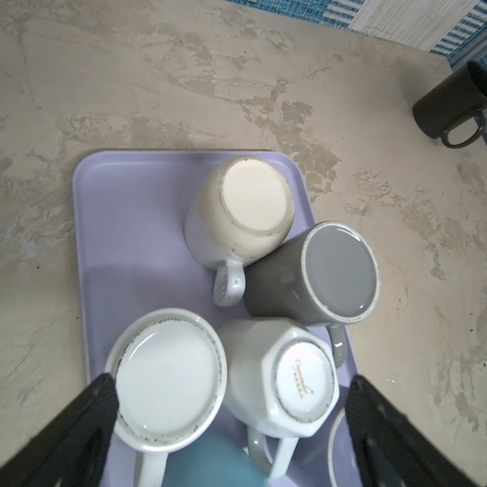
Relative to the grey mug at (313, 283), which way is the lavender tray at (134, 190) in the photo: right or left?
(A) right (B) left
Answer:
(B) left
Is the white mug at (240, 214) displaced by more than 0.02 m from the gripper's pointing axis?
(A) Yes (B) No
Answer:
(B) No
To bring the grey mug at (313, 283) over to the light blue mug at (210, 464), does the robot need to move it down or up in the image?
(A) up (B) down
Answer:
(B) down
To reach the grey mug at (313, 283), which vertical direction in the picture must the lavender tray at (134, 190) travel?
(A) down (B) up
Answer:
(A) down
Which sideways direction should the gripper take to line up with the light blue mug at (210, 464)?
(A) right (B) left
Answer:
(B) left
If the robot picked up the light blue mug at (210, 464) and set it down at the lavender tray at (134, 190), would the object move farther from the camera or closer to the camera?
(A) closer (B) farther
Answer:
(B) farther
